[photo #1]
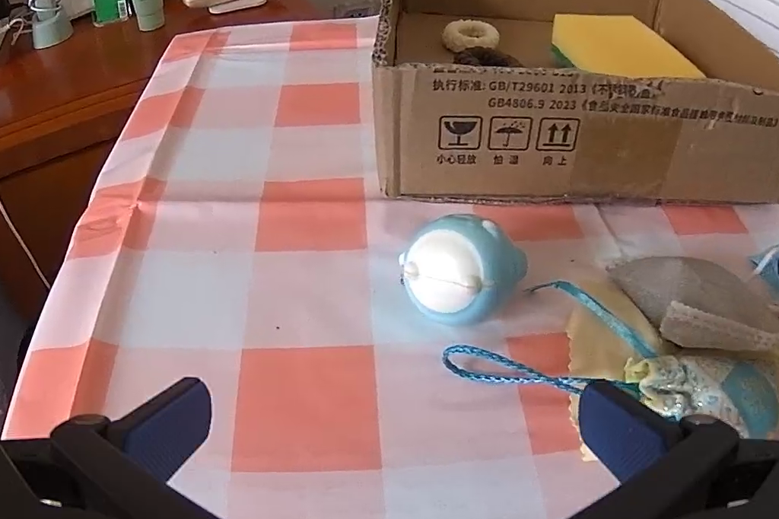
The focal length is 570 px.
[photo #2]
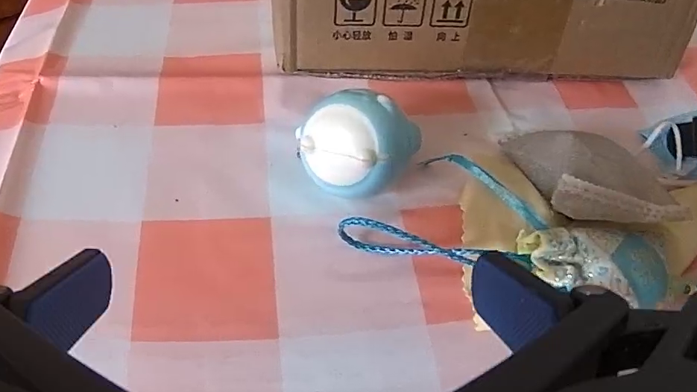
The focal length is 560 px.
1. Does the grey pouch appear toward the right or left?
right
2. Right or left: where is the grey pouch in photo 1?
right
